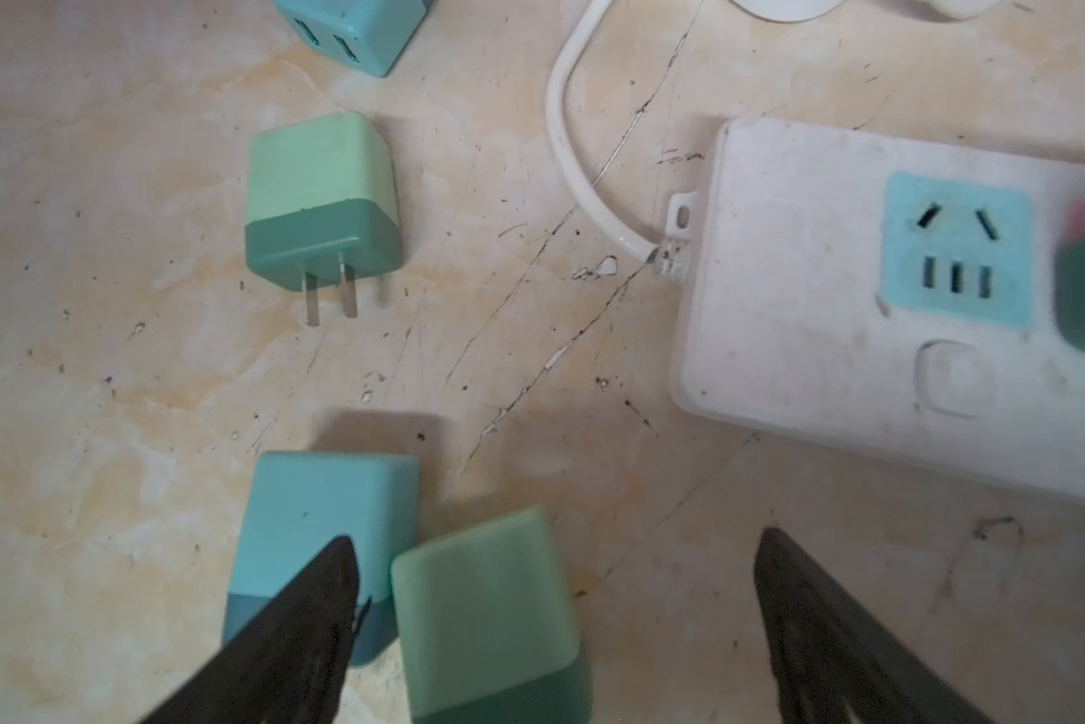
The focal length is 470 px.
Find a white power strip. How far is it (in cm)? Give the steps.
Position in the image: (956, 392)
Endpoints: (927, 465), (973, 149)
Size in the image = sqrt((973 - 927)**2 + (465 - 149)**2) = 319 px
Actual size ~ 7.8 cm
Depth = focal length * actual size / size in the image = 470 * 7.8 / 319 = 11.5 cm
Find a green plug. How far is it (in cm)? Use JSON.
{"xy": [321, 212], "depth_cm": 14.2}
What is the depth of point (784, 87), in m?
0.167
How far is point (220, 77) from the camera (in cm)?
19.3
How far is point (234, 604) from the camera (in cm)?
11.7
